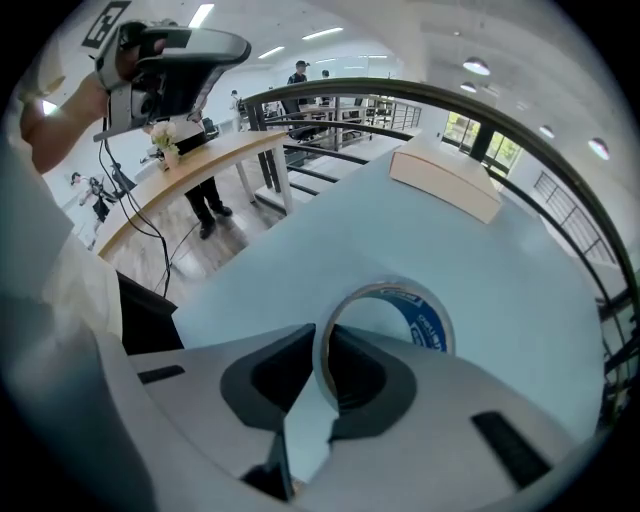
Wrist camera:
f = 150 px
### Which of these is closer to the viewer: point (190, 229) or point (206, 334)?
point (206, 334)

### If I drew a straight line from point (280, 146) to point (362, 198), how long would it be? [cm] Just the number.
80.0

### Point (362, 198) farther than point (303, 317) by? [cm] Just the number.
11.3

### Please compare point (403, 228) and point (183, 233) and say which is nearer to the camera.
point (403, 228)

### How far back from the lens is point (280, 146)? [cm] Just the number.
76.7

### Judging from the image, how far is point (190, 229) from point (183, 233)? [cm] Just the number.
10.1

